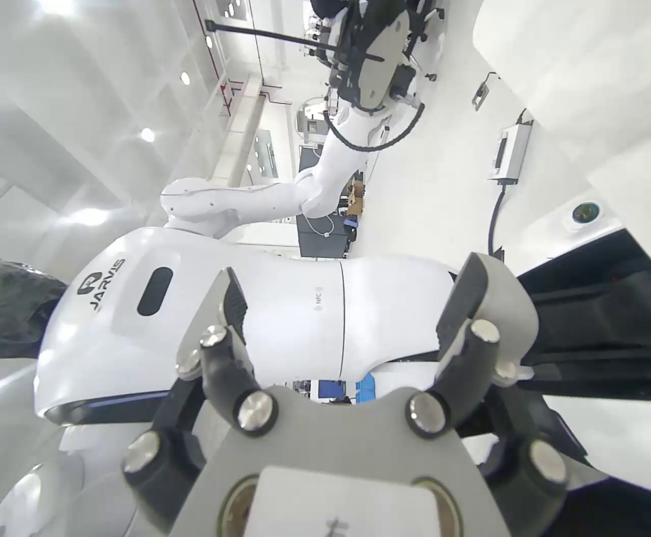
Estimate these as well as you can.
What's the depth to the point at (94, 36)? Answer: 338.5 cm
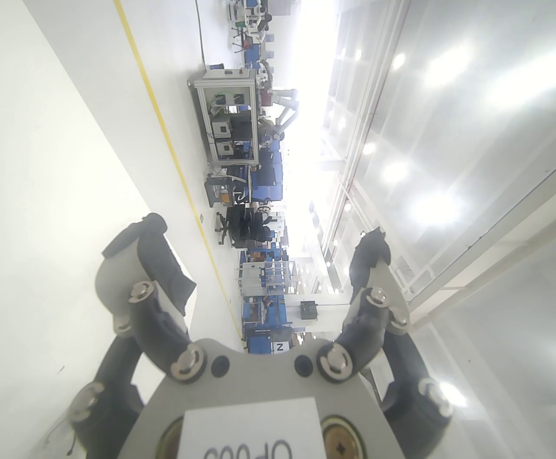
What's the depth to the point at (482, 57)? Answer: 273.2 cm
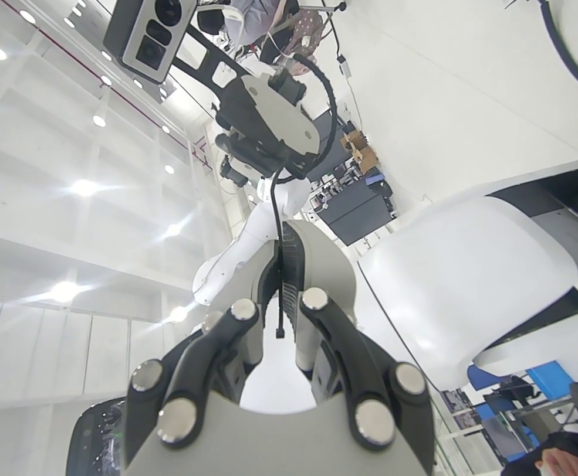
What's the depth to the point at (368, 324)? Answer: 35.4 cm
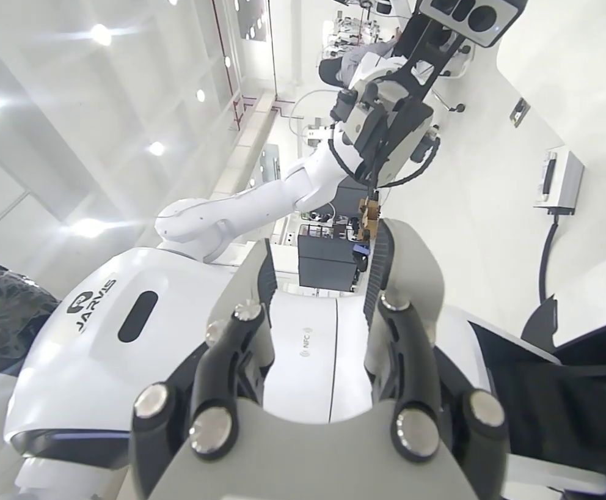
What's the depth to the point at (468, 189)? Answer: 175.7 cm
